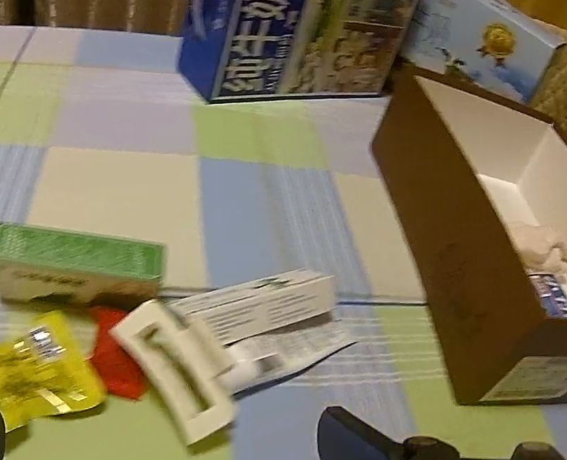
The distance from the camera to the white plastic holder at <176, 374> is 11.6 in.
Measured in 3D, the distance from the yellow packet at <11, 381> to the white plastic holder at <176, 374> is 3.9 in.
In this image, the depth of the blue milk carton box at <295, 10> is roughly 21.9 in.
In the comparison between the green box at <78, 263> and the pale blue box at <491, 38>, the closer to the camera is the green box.
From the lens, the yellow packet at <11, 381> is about 10.6 in away.
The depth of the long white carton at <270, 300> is 14.3 in.
